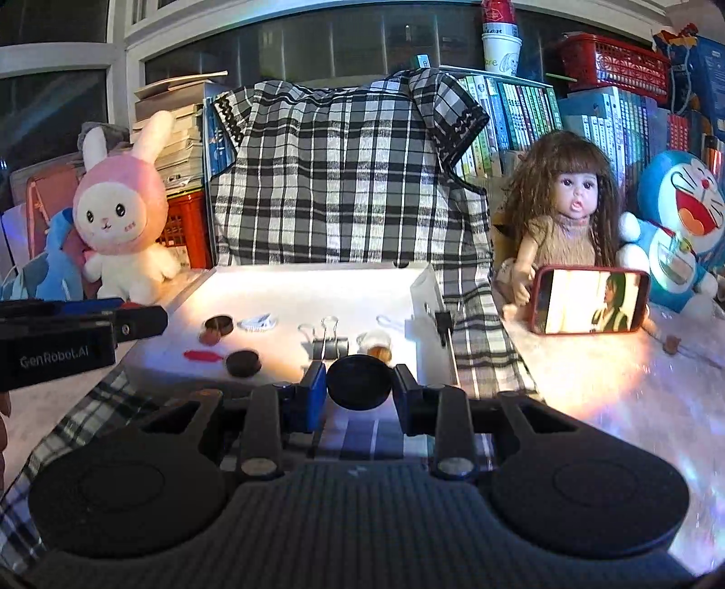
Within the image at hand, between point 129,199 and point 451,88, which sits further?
point 129,199

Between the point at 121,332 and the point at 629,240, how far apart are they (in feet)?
1.741

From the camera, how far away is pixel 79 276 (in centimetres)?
38.8

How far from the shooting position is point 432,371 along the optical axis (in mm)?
288

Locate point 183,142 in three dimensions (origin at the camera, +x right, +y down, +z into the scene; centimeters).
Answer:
(-27.5, -22.9, 44.5)

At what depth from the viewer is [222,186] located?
17.97 inches

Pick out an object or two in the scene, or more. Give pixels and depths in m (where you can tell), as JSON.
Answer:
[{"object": "tray", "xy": [317, 290], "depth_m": 0.437}, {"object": "hollow brown ring", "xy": [219, 324]}, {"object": "round matte black disc", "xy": [360, 382]}, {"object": "white ridged clip", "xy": [258, 323], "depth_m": 0.369}, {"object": "dark brown disc", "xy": [243, 364], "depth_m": 0.299}, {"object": "plaid tablecloth", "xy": [475, 354], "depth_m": 0.312}]

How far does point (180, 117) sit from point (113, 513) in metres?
0.603

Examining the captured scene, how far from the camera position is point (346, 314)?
0.388 metres

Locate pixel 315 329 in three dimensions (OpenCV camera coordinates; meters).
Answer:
(-0.047, 0.045, 0.365)

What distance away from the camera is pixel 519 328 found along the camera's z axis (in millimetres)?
350

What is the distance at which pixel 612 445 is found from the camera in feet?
0.168

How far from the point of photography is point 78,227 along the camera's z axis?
37.5cm

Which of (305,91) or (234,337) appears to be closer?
(234,337)

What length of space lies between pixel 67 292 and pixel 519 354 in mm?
579

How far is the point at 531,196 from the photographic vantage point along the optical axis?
36.3 centimetres

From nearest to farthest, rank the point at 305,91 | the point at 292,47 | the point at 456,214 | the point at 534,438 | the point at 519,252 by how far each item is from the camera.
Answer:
the point at 534,438 < the point at 519,252 < the point at 456,214 < the point at 305,91 < the point at 292,47

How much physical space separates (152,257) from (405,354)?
0.407m
